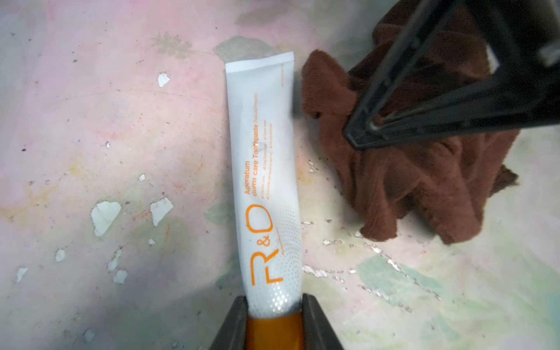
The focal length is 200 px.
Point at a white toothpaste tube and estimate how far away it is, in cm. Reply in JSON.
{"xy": [259, 79], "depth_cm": 12.6}
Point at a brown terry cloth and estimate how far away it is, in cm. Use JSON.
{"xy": [444, 175], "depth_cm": 9.3}
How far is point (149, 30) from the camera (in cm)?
15.7
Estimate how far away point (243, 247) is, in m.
0.10
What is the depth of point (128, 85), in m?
0.14
